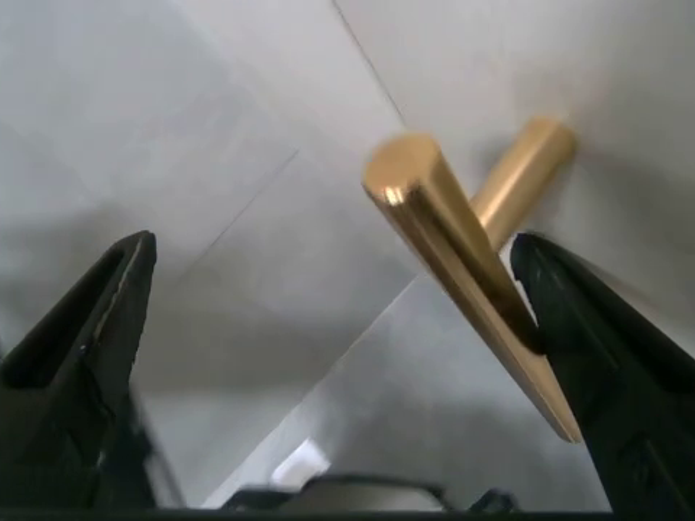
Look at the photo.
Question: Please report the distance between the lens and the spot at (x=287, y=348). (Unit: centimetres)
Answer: 80.4

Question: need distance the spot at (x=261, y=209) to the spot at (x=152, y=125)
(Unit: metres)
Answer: 0.185

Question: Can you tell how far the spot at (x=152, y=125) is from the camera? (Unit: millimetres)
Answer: 499

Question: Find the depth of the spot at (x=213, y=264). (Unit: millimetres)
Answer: 645

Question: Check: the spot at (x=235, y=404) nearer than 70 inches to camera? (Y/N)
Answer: Y.

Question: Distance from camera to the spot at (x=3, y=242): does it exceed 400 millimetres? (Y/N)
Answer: Y.

